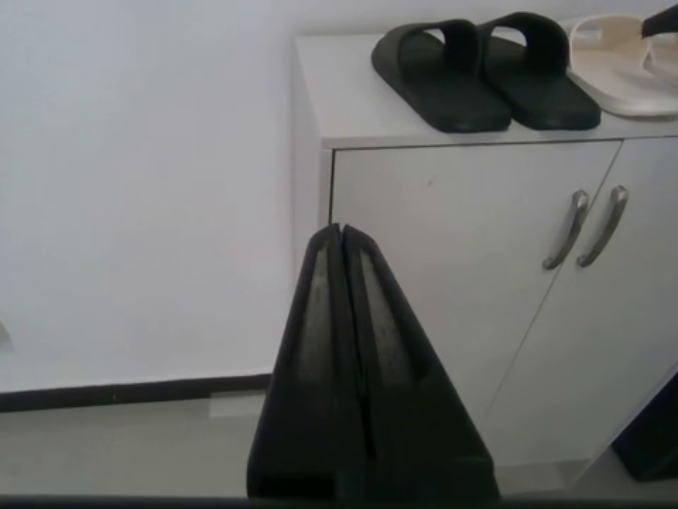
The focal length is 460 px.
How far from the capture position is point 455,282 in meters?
0.522

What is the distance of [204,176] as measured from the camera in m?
0.719

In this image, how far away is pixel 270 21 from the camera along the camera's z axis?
0.604m

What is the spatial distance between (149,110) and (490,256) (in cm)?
50.3

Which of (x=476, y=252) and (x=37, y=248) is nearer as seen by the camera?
(x=476, y=252)

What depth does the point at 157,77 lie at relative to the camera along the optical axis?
616mm

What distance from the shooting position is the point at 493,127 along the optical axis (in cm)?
39.8

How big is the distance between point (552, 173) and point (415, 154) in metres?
0.143

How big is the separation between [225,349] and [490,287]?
0.644 m

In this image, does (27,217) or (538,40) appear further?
(27,217)

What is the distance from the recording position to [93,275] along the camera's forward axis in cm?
80.3

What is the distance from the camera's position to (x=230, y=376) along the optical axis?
1050 millimetres

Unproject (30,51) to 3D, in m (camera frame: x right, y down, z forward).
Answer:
(-0.404, -0.265, 0.565)

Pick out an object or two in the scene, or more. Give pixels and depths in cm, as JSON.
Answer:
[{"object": "cabinet", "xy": [447, 242], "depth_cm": 47.6}]

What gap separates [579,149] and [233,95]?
45.0cm

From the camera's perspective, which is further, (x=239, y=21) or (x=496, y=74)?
(x=239, y=21)

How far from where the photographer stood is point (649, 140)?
44.2 centimetres

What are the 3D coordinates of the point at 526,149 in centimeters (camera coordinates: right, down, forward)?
(16.5, -9.3, 41.9)
